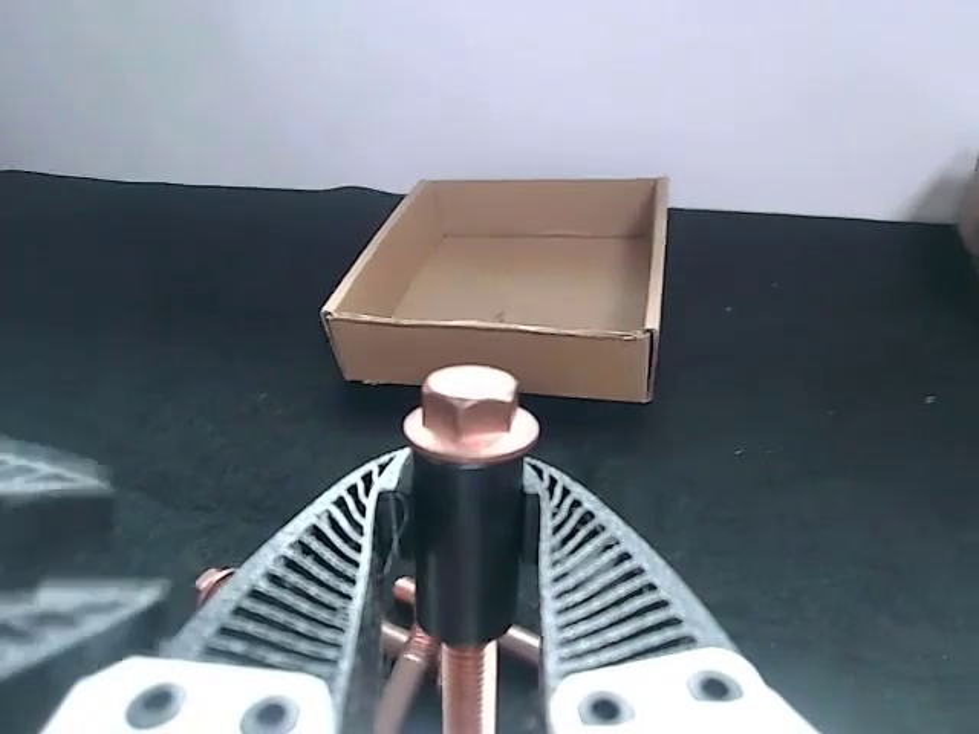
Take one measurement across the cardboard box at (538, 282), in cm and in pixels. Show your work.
Real span ~ 16.3 cm
Endpoints: (351, 269), (662, 291)
Span in the image = sqrt((662 - 351)**2 + (291 - 269)**2) = 312 px
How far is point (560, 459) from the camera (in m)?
0.30
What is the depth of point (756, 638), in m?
0.23
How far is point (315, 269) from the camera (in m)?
0.48
